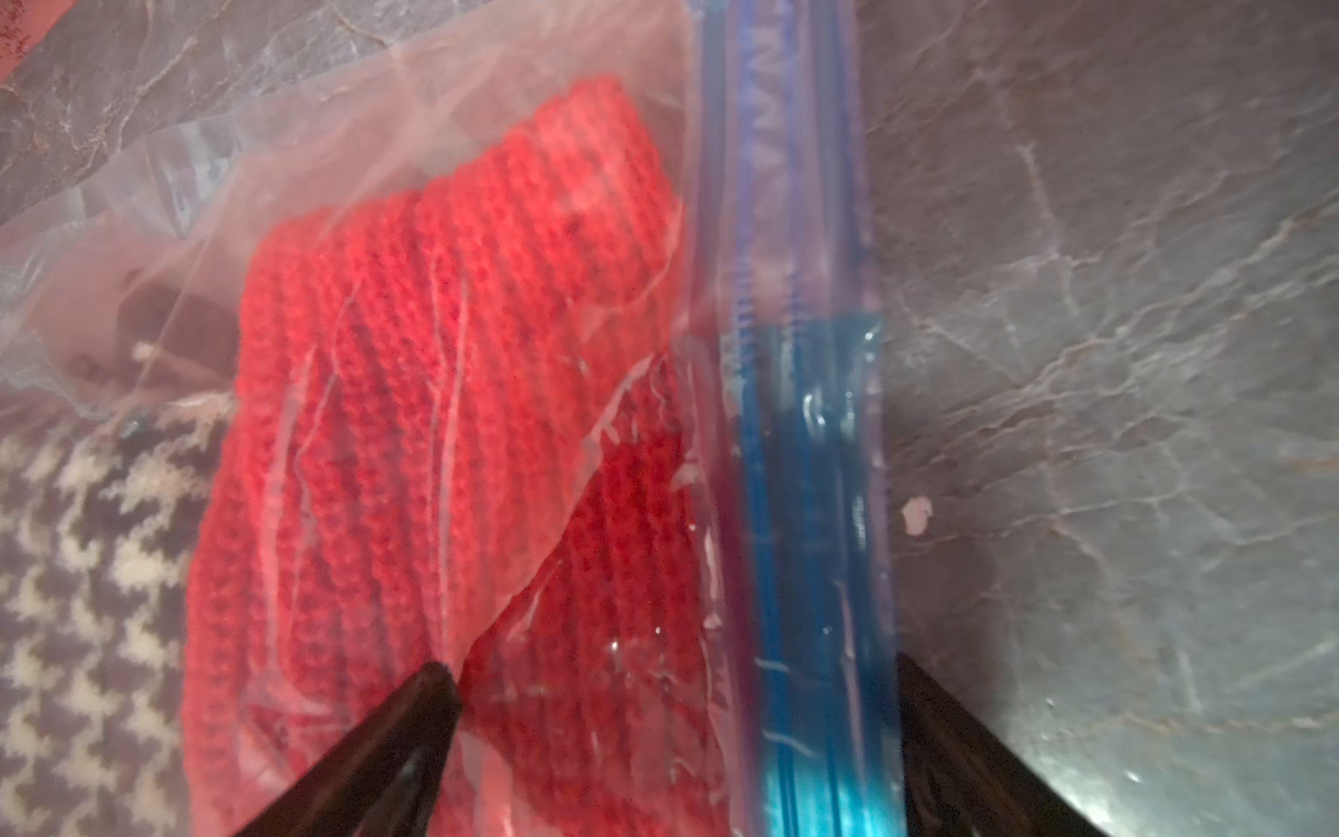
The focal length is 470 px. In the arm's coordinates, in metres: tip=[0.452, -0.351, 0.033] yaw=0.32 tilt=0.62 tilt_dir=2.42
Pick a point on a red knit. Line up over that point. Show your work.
Red knit: at (453, 315)
Spot straight below the gripper: (692, 642)
Gap right in the image ≈ -0.037 m
Gap up in the image ≈ 0.068 m
Image right, in the arm's axes = (cos(yaw), sin(yaw)) = (cos(0.32), sin(0.32)) = (0.949, 0.315)
Image up, in the arm's axes = (-sin(yaw), cos(yaw)) = (-0.315, 0.949)
Move = gap right × image right + gap up × image up = -0.037 × (0.949, 0.315) + 0.068 × (-0.315, 0.949) = (-0.057, 0.053) m
Target = tip + move = (0.452, -0.351) + (-0.057, 0.053) = (0.395, -0.298) m
Distance to move = √((-0.057)² + 0.053²) = 0.078 m
Lined up before the move (within 0.02 m)? 0.078 ≥ 0.02, so no
